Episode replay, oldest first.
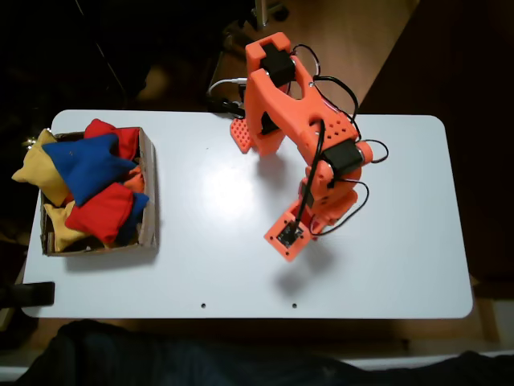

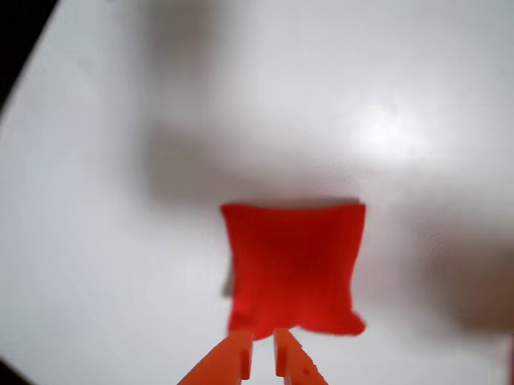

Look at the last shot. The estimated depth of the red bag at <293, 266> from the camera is 18.8 cm.
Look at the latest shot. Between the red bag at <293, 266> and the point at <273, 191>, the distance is 5.2 cm.
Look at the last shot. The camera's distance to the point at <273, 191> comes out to 18.1 cm.
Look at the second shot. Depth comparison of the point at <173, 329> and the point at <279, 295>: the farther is the point at <173, 329>.
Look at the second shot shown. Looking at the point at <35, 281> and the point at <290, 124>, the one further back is the point at <35, 281>.
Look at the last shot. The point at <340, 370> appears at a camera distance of 23.3 cm.
